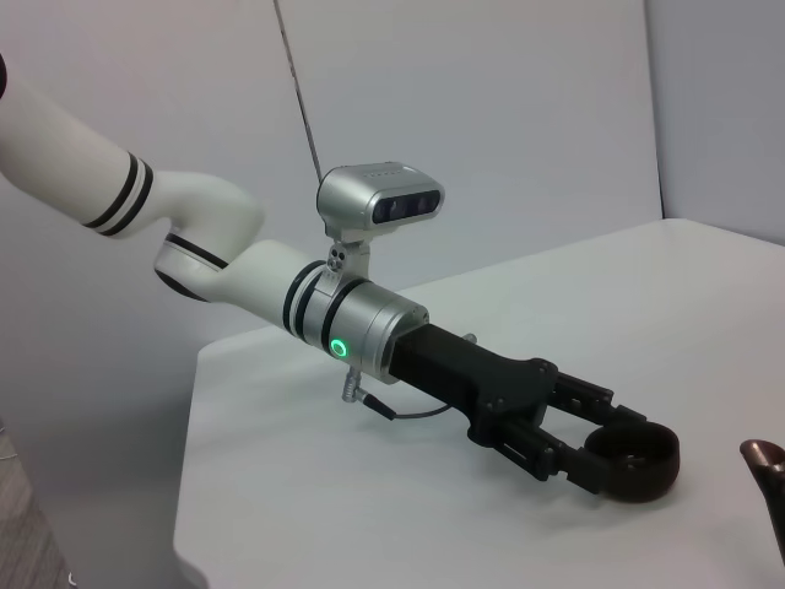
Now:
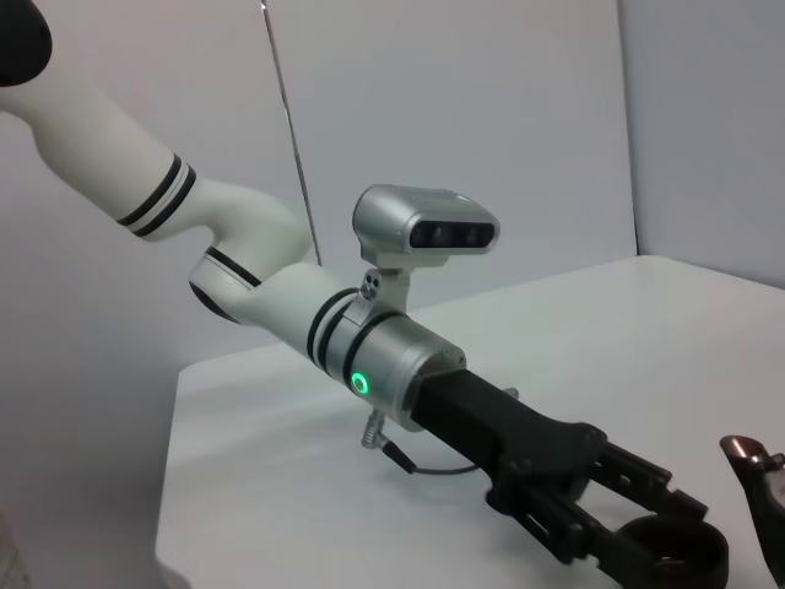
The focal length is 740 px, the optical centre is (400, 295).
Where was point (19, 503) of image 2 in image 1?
[47, 484]
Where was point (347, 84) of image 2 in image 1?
[357, 52]
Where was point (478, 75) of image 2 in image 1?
[493, 37]
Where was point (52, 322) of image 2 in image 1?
[70, 305]
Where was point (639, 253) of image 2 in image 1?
[664, 216]
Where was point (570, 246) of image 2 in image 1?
[593, 211]
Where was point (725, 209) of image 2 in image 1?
[754, 170]
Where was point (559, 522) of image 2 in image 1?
moved
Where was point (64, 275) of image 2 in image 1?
[79, 259]
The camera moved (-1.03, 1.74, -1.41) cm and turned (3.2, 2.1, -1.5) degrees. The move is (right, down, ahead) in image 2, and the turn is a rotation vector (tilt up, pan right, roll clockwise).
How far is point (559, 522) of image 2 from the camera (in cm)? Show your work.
Same point in image 1: it moved, so can't triangulate
Depth by eye ≈ 35.1 cm
